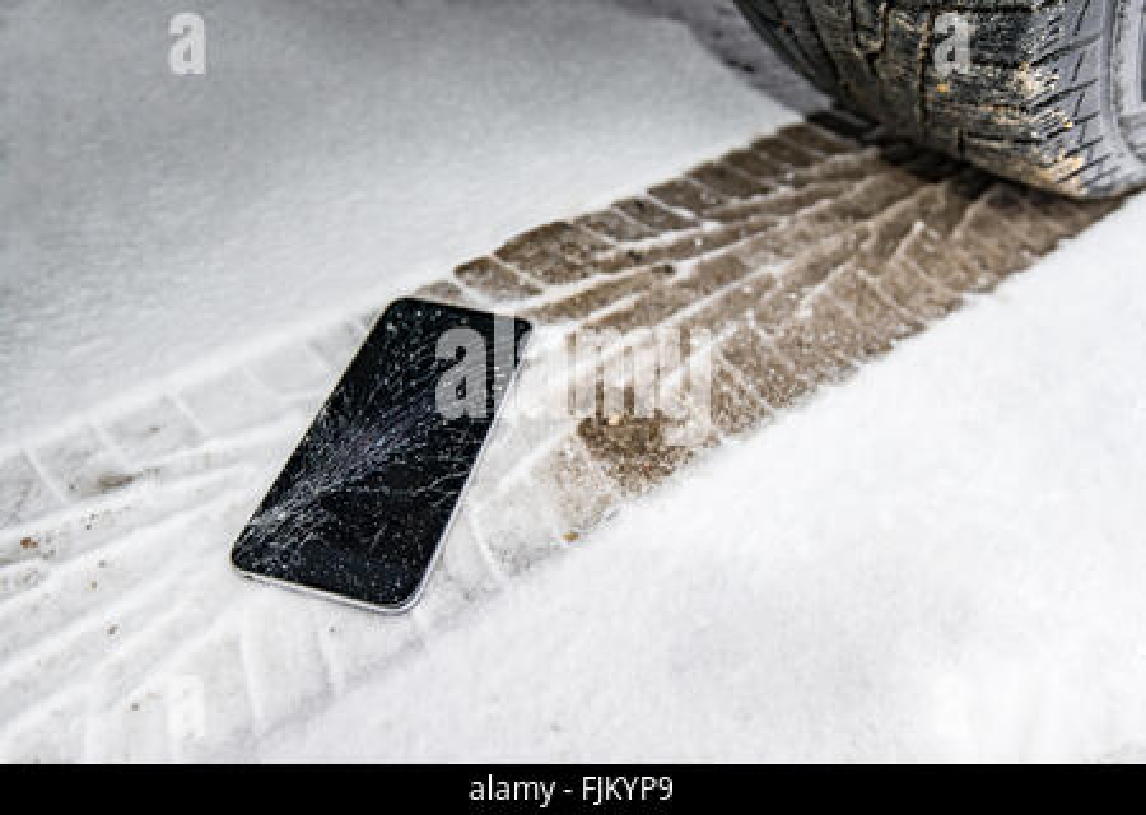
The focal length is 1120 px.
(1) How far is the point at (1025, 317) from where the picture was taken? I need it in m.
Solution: 0.512 meters
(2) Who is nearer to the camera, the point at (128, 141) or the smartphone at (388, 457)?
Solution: The smartphone at (388, 457)
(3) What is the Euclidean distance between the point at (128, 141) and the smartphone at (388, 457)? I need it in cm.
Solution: 27.3 centimeters
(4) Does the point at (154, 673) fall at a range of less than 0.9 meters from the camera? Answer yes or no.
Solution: Yes
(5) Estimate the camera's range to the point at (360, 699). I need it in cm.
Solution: 39.4 centimeters
